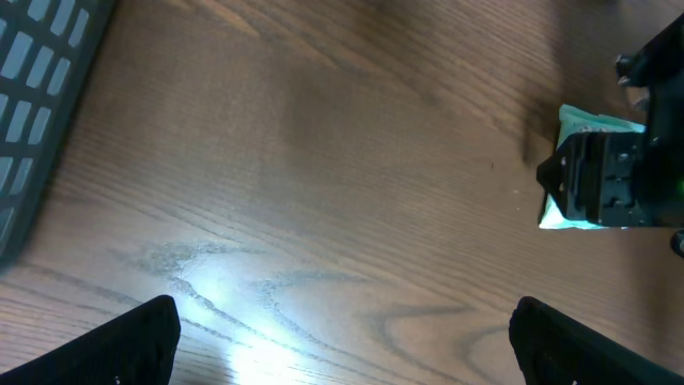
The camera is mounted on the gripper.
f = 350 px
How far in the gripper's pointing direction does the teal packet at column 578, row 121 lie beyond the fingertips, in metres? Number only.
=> 0.276
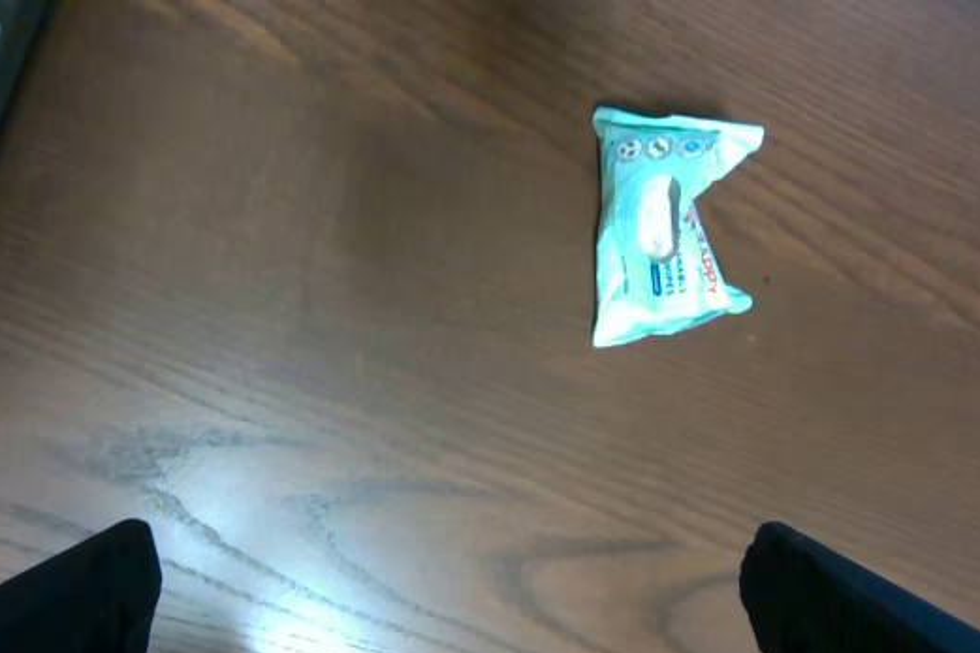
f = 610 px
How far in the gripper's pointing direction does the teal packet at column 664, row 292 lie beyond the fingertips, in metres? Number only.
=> 0.242
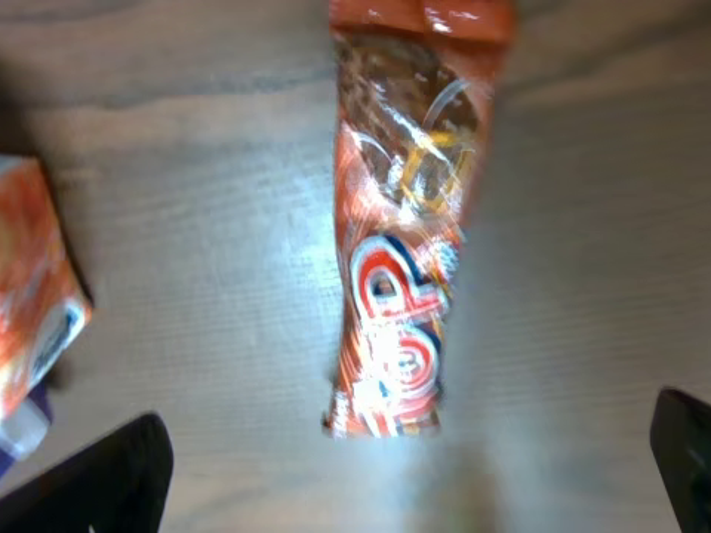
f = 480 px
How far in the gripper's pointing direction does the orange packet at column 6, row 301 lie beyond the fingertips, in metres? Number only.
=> 0.054
